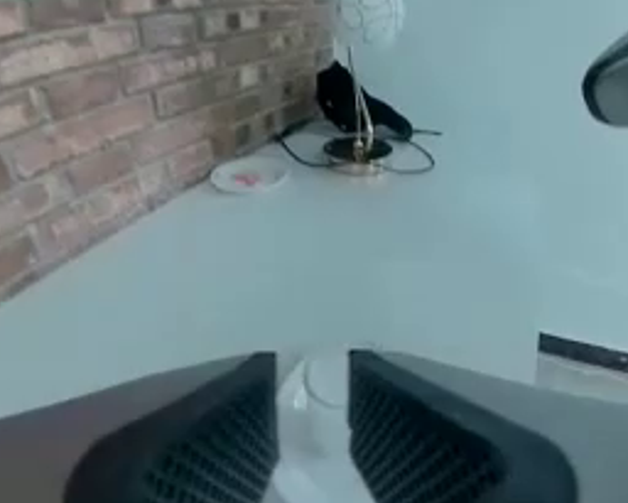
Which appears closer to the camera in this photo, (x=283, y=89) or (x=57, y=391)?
(x=57, y=391)

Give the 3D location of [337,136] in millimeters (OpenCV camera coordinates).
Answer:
(57, -280, 867)

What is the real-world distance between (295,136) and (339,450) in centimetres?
73.4

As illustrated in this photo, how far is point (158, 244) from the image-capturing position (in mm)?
541

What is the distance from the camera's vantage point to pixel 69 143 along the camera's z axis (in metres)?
0.437

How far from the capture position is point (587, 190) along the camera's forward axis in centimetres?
83.7

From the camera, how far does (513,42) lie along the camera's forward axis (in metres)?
0.730

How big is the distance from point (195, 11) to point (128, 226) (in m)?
0.388

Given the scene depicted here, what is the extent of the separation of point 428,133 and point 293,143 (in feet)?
1.156

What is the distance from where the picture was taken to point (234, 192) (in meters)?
0.658

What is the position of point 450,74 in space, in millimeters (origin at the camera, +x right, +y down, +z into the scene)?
(356, -446, 845)

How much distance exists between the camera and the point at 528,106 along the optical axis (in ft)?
2.613

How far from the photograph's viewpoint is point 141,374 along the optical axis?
0.366 meters

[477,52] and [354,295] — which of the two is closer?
[354,295]

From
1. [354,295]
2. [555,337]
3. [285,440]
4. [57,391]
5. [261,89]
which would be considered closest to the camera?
[285,440]

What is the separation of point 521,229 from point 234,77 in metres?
0.601

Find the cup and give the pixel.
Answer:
(307, 415)

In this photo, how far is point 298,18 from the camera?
2.578 feet
